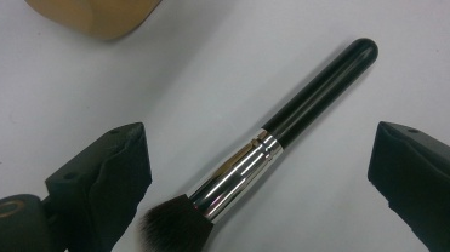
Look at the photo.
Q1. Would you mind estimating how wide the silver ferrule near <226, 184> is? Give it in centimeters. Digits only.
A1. 1.7

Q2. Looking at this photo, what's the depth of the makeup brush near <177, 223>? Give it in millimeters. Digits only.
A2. 119

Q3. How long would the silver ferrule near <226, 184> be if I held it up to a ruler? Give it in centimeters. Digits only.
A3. 5.1

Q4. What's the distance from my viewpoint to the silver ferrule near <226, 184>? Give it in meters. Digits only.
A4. 0.127

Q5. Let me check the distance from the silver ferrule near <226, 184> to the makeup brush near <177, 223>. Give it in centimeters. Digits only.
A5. 2.8

